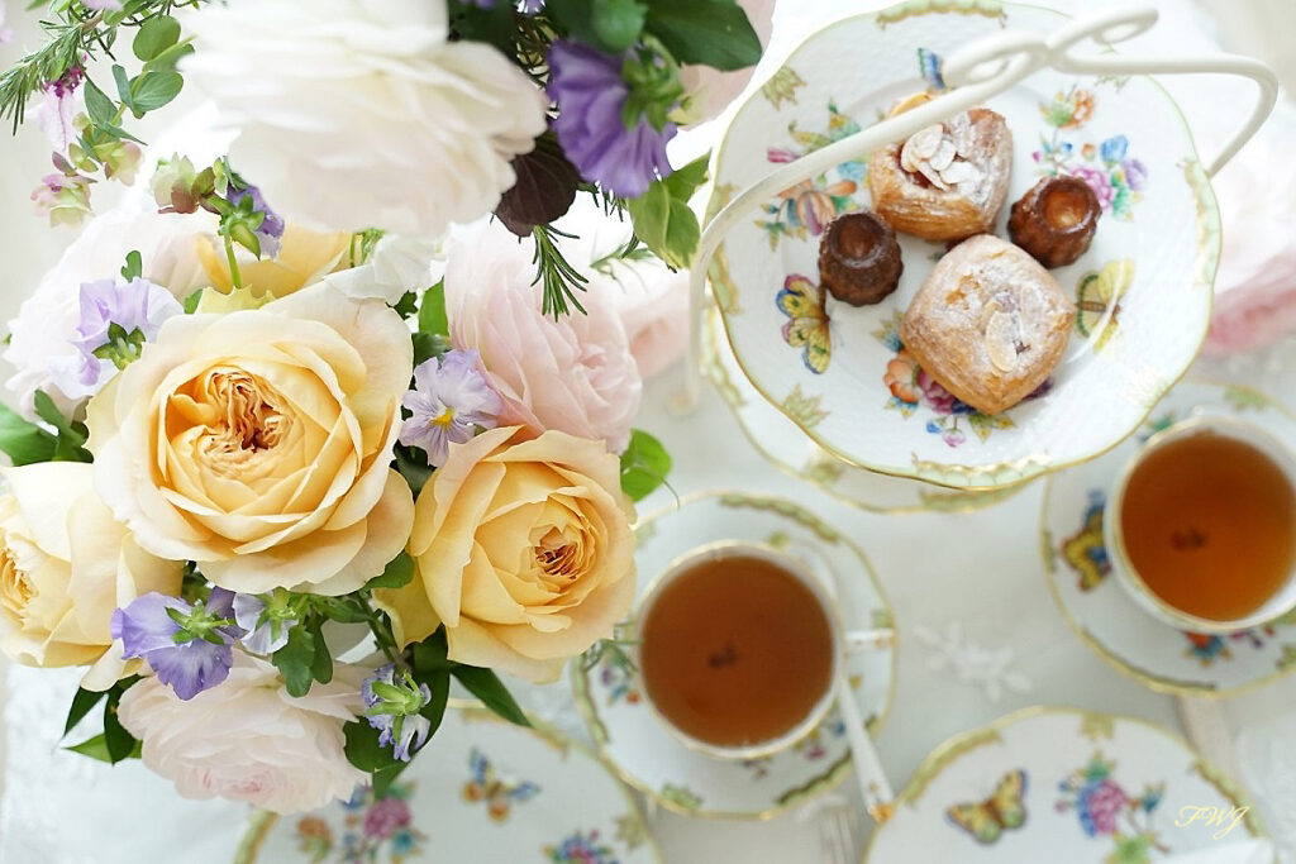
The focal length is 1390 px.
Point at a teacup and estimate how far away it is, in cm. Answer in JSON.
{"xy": [743, 648], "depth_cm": 62.3}
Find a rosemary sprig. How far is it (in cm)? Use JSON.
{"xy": [556, 273], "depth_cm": 42.3}
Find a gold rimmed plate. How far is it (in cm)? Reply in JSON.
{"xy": [689, 764], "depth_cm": 62.7}
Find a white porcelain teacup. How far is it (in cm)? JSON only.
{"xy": [816, 590], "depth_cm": 61.1}
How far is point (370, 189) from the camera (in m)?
0.33
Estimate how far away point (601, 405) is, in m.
0.43
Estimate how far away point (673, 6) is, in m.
0.35
